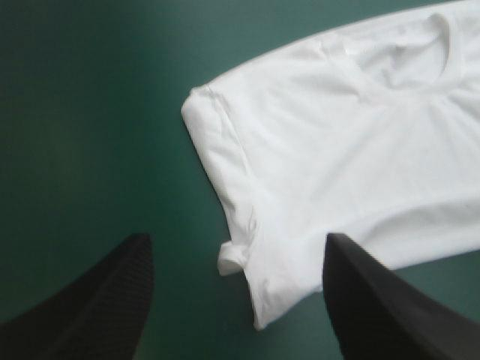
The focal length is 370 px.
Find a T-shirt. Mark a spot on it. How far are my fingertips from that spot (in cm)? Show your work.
Where the fingertips would meet: pixel (241, 259), depth ~ 12.0 cm
T-shirt: pixel (337, 150), depth ~ 41.7 cm
Ahead = object depth - fingertip depth = 41.7 - 12.0 = 29.7 cm
Right of the fingertips ~ 11.2 cm
Down from the fingertips ~ -4.4 cm
Distance = sqrt(ahead**2 + right**2 + down**2) = sqrt(29.7**2 + 11.2**2 + (-4.4)**2) = 32.0 cm
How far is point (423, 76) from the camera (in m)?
0.451
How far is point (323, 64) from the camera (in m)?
0.466
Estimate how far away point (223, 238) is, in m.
0.386
